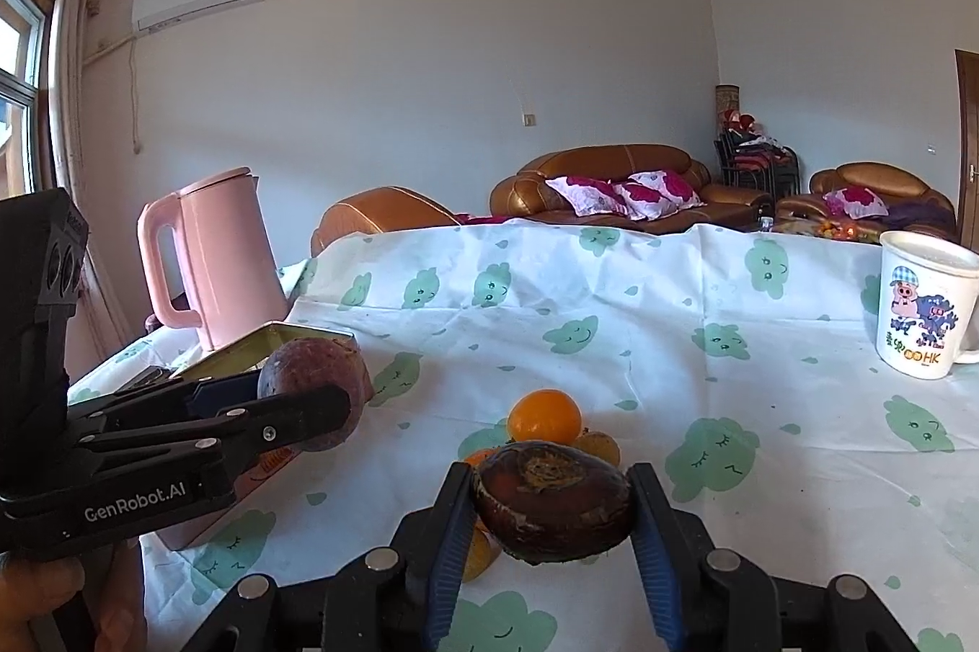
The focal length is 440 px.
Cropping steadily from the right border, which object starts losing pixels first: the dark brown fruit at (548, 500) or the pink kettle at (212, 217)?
the dark brown fruit
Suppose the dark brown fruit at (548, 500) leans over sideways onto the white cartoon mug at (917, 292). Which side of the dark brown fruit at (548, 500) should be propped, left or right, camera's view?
right
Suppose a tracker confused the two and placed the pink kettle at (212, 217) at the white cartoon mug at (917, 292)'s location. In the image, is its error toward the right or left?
right
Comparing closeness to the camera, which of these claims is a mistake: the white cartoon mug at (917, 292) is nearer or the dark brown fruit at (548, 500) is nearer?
the white cartoon mug is nearer
